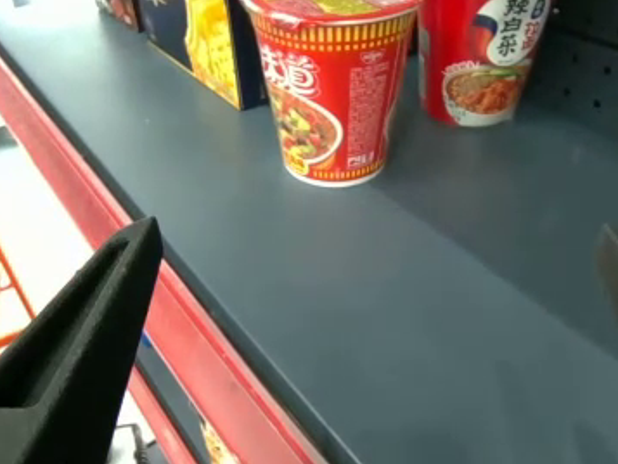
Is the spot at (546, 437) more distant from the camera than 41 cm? No.
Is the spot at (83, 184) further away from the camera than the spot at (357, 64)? Yes.
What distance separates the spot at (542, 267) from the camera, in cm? 30.2
